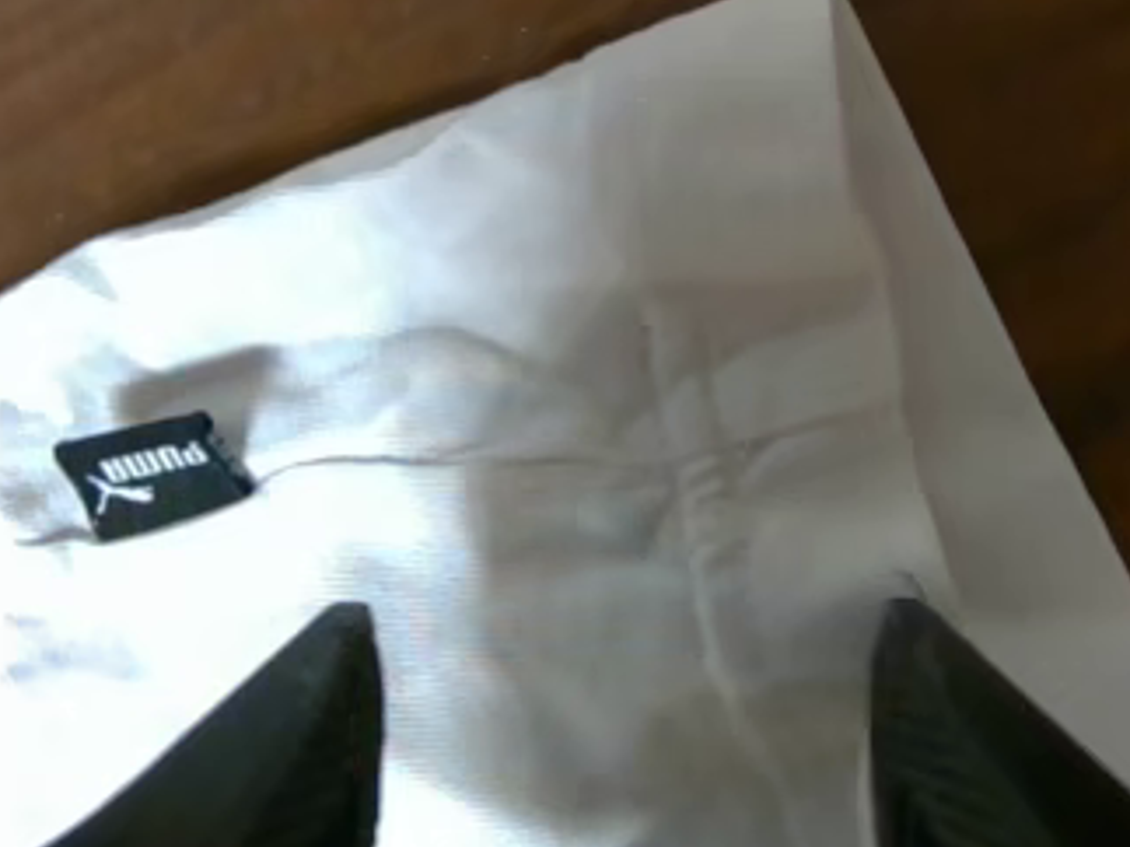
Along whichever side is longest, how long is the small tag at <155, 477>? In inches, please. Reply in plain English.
The maximum extent of the small tag at <155, 477> is roughly 0.6 inches.
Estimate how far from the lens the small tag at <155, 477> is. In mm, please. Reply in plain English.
Along the camera's viewing axis, the small tag at <155, 477> is 113 millimeters out.
